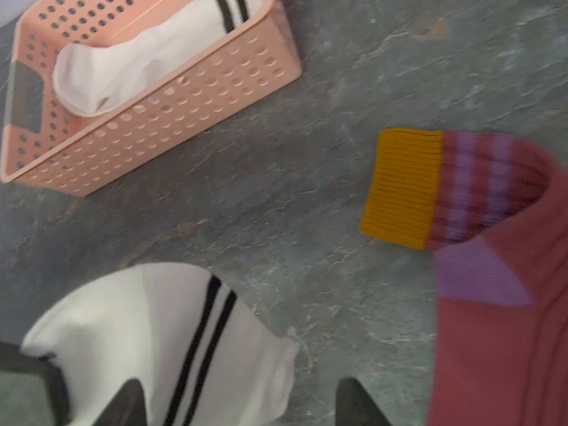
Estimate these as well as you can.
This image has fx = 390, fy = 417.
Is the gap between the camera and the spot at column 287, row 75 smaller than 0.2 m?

No.

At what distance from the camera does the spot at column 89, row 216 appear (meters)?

Approximately 0.392 m.

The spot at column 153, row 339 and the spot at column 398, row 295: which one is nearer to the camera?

The spot at column 153, row 339.

